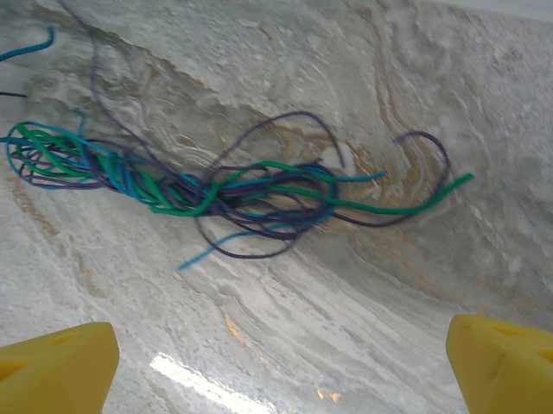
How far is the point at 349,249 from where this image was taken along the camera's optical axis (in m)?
0.183

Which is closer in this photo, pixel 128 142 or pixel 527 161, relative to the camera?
pixel 527 161

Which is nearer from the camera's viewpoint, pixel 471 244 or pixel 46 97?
pixel 471 244

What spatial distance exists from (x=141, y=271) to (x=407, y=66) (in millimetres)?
196

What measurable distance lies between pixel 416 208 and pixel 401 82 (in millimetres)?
72

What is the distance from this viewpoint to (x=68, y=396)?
7.4cm

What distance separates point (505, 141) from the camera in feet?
0.578

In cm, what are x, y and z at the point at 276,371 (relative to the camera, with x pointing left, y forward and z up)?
(0.1, 18.1, -8.8)

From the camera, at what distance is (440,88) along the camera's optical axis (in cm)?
18.6

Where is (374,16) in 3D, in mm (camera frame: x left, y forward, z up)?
(-57, 198, 113)

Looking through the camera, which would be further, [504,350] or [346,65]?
[346,65]

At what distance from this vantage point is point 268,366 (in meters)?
0.182

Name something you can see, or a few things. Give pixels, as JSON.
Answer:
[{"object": "cables", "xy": [198, 185]}]

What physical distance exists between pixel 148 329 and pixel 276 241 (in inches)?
3.59

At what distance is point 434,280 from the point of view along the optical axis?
17.3cm

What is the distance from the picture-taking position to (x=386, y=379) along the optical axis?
0.560ft

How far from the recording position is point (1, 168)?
0.752 feet

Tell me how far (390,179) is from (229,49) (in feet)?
0.419
